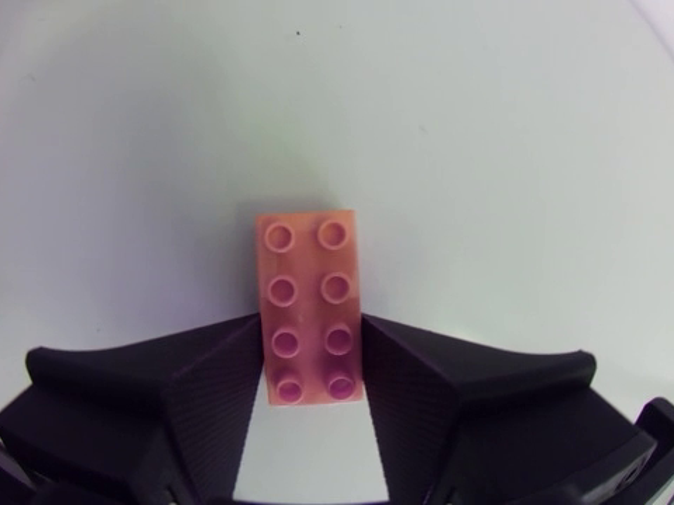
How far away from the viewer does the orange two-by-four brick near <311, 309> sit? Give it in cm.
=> 9.4
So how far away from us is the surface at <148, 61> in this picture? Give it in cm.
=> 11.2
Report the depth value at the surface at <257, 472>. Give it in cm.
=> 11.2
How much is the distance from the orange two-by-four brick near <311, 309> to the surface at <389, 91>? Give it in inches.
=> 3.7
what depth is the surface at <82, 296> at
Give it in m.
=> 0.107
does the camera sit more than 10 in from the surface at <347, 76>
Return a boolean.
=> False
